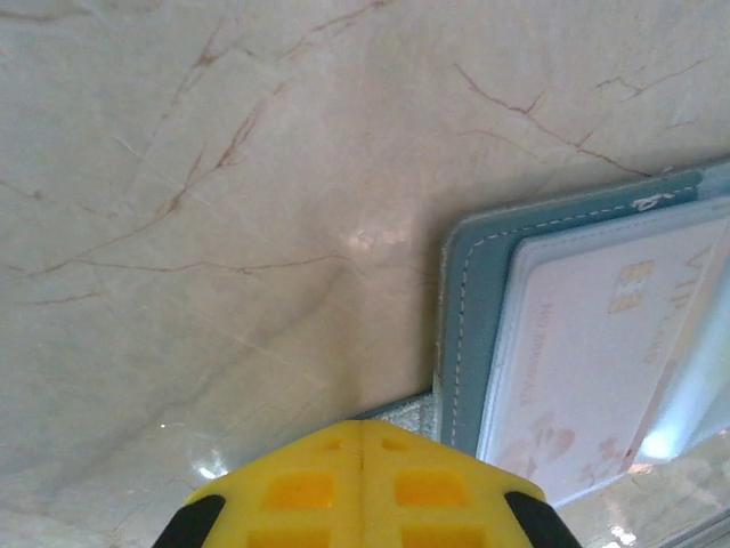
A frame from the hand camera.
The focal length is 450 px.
**Question:** Give the depth of the light credit card located at column 605, row 343 relative to the camera. In centimeters, please.
**Answer:** 10.0 cm.

**Question:** Guess how far pixel column 441, row 478 is from the lens. In centimeters, please.
**Answer:** 7.1 cm.

**Question:** From the camera's point of view, is pixel column 258, row 168 or pixel column 550, row 367 farther away?
**Answer:** Pixel column 550, row 367.

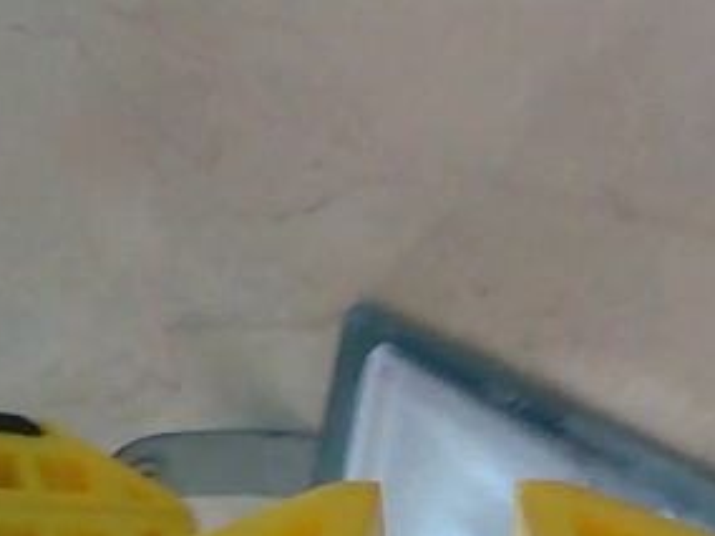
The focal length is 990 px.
**Question:** Give the depth of pixel column 318, row 340 relative to the camera. In centimeters, please.
**Answer:** 24.7 cm.

**Question:** Guess how far pixel column 333, row 474 is from the lens. In centimeters, please.
**Answer:** 24.8 cm.

**Question:** From the camera's point of view, is pixel column 577, row 54 or pixel column 263, row 461 farther away?
**Answer:** Pixel column 263, row 461.

